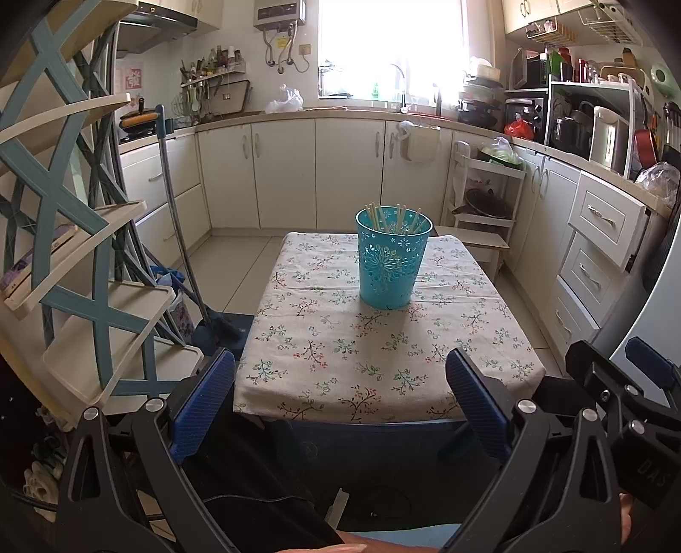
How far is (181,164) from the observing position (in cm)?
120.4

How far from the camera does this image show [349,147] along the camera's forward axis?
1288mm

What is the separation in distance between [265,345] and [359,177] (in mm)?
1206

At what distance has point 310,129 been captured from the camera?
124.5 cm

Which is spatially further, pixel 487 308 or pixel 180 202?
pixel 180 202

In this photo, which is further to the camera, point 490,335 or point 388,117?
point 388,117

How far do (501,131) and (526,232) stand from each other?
88.9 cm

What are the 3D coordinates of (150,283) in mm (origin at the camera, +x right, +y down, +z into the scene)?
(-344, 12, 390)

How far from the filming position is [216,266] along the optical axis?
1.384 metres

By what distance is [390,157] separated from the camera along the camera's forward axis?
4.245 ft

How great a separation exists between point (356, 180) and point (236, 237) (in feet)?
2.886

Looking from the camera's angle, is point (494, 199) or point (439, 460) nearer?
point (439, 460)

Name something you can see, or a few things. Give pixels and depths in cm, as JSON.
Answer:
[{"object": "turquoise perforated plastic cup", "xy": [393, 260], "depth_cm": 41.0}]

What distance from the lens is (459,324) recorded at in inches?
17.43

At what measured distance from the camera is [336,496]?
47.1 cm

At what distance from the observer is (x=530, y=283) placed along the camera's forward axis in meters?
1.041

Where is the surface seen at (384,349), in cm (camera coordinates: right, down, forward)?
(7.3, 11.4, 40.0)

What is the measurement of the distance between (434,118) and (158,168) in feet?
4.740
